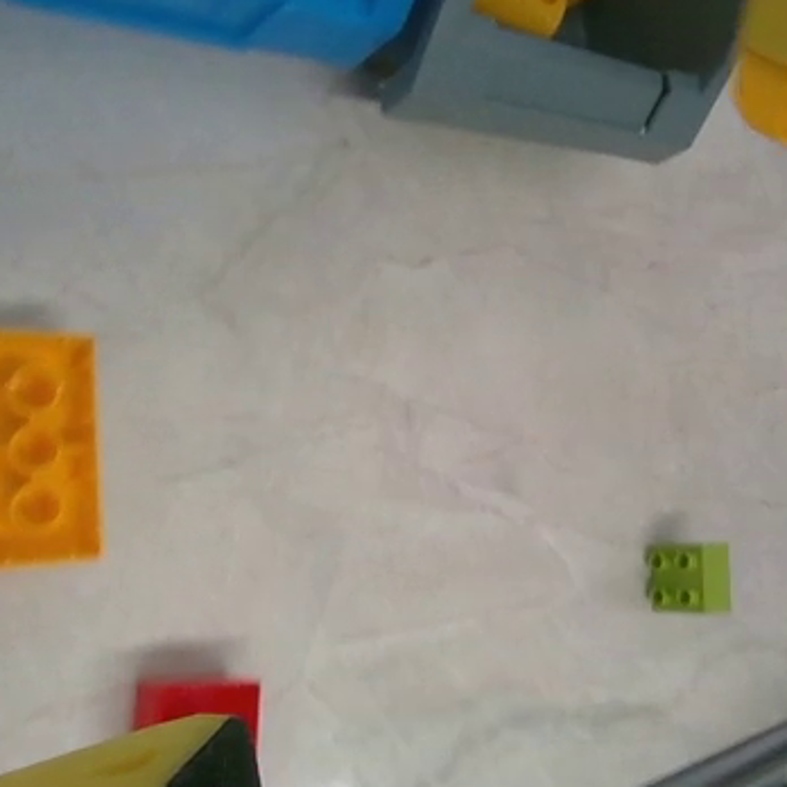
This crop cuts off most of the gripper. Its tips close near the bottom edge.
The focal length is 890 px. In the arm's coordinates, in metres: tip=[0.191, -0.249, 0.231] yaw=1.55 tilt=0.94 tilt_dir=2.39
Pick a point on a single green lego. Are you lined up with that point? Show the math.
Single green lego: pixel (688, 577)
Where the gripper would land if lowered vertically: (9, 662)
Offset right in the image ≈ 0.268 m
Offset up in the image ≈ 0.026 m
Image right, in the arm's axes = (cos(yaw), sin(yaw)) = (cos(1.55), sin(1.55)) = (0.021, 1.000)
Image up, in the arm's axes = (-sin(yaw), cos(yaw)) = (-1.000, 0.021)
Move = offset right × image right + offset up × image up = 0.268 × (0.021, 1.000) + 0.026 × (-1.000, 0.021) = (-0.020, 0.269) m
New position = tip + move = (0.191, -0.249) + (-0.020, 0.269) = (0.171, 0.020) m
Distance to move = √((-0.020)² + 0.269²) = 0.270 m
Lined up (within 0.02 m)? 0.270 ≥ 0.02, so no
